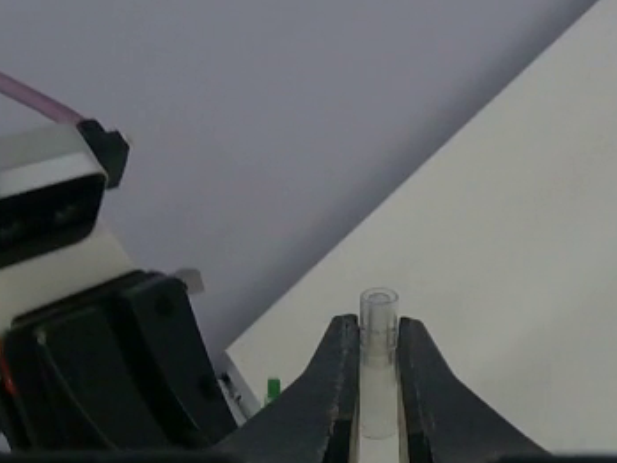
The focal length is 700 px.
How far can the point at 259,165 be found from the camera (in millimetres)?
753

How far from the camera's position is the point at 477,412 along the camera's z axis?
3.60 inches

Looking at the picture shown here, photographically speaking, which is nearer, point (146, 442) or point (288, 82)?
point (146, 442)

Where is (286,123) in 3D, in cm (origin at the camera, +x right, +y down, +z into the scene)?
(-2.2, -11.4, 74.5)

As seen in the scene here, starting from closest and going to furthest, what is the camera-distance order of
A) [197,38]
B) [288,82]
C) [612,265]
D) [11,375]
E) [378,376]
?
[378,376], [11,375], [612,265], [197,38], [288,82]

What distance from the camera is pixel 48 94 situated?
2.102 feet

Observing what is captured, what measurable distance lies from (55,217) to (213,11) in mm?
479

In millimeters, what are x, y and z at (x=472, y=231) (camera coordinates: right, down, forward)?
(164, 0, 683)

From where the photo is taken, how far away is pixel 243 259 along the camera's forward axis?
2.593 feet

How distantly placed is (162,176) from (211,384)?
484 mm

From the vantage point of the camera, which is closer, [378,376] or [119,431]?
[378,376]

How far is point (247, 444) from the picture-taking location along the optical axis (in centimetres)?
8.3

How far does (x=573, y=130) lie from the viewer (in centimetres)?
69.4

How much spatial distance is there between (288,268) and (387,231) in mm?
133

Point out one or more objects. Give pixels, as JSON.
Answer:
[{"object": "small clear cap", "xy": [382, 316]}]

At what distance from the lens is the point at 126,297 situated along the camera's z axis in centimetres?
24.2

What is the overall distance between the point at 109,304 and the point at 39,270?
0.026 metres

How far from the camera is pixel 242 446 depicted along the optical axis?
8.3cm
